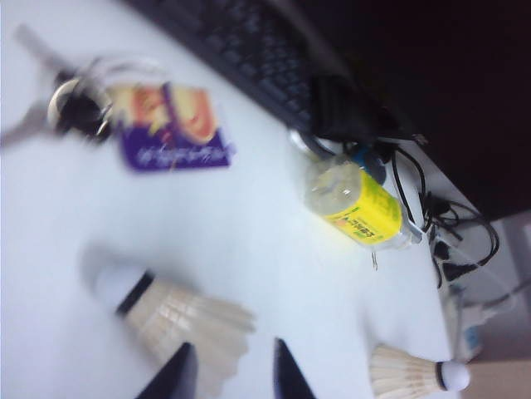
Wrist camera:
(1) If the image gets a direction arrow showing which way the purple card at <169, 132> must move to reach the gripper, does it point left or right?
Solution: right
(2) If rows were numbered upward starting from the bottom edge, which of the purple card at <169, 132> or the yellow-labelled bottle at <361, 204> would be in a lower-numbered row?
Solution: the yellow-labelled bottle
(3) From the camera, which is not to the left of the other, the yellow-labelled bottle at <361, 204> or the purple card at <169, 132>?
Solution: the yellow-labelled bottle
